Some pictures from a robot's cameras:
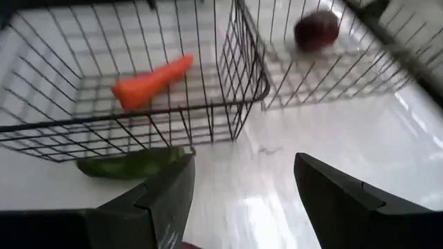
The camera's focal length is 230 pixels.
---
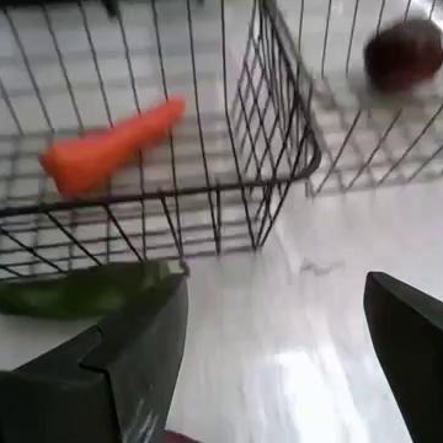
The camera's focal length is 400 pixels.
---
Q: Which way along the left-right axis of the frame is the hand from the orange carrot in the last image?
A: Right.
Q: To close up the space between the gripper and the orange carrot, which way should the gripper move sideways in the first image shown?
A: Left.
